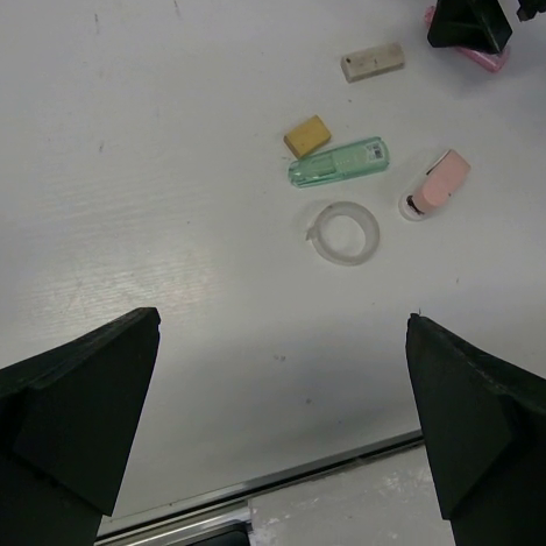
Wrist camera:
Where does the pink pen at (496,62) sit laterally compared with the fingertips?
(1) right by 182 mm (2) left by 182 mm
(1)
Determine the axial distance between the fingertips and the pink eraser at (449,174).
(1) 207 mm (2) 965 mm (3) 448 mm (4) 96 mm
(1)
how far is the pink eraser at (449,174) off the gripper centerline, left or right?
(1) left by 124 mm (2) right by 124 mm
(2)
